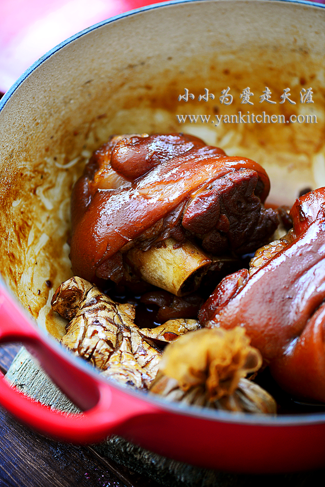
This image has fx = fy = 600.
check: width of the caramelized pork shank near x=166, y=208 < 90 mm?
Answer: nope
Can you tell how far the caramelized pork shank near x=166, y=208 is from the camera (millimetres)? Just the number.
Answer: 340
